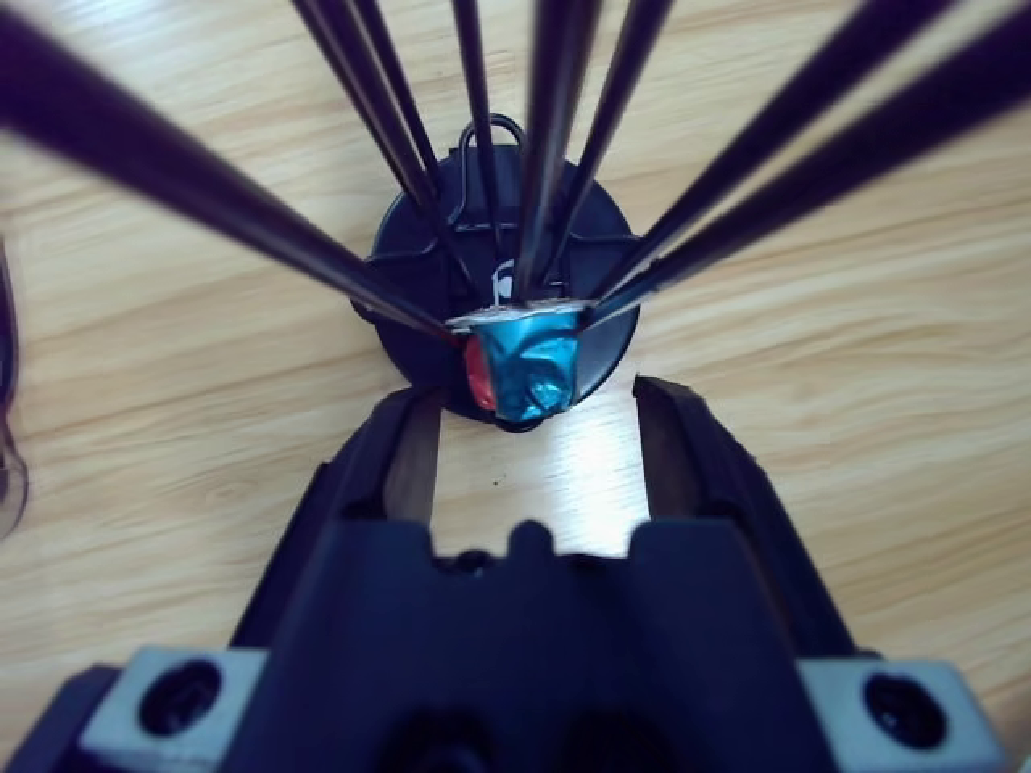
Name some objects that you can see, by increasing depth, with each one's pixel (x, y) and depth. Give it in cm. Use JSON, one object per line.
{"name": "blue foil wrapped candy", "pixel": [530, 351], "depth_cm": 10.3}
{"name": "dark transparent glasses", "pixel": [13, 471], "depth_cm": 19.5}

